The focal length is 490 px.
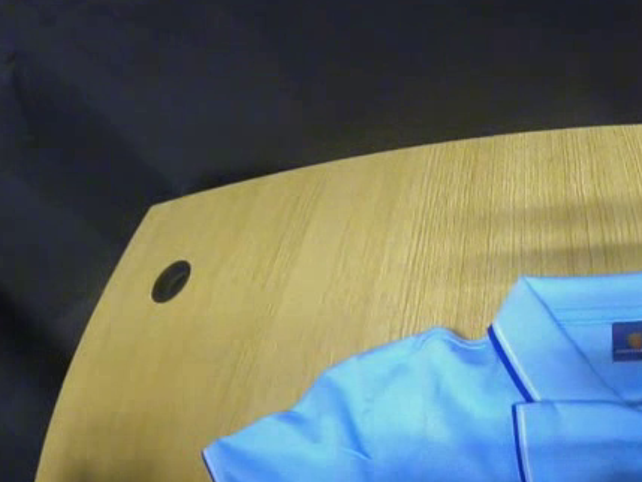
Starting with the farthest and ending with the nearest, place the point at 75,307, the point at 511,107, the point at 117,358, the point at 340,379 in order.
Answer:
the point at 75,307 > the point at 117,358 > the point at 511,107 > the point at 340,379

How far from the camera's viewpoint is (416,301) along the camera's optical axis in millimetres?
320

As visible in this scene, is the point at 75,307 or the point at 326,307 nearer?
the point at 326,307

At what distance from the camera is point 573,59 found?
0.955ft

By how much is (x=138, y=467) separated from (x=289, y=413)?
0.562ft

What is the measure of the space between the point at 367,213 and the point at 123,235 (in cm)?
34.4

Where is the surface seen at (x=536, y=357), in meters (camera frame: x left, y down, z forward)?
(-0.120, 0.073, 0.241)

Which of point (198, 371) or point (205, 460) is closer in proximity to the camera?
point (205, 460)

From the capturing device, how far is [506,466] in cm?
20.7

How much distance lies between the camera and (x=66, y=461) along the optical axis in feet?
1.319

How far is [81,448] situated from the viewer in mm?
402

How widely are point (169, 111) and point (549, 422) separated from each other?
0.409 metres

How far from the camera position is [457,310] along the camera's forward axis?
0.981ft

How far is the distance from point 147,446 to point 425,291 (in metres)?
0.274

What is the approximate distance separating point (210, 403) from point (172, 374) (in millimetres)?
63

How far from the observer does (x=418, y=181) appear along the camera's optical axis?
16.14 inches

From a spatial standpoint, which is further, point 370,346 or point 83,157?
point 83,157

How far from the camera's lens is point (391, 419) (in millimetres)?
258

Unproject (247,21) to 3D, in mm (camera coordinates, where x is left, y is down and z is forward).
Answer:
(65, -187, 326)

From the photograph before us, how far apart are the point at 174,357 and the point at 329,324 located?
16.0cm

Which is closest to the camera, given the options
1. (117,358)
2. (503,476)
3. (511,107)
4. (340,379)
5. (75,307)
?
(503,476)

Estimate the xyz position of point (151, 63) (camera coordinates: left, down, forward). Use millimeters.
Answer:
(152, -173, 369)

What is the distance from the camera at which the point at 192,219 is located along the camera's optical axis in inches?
21.82
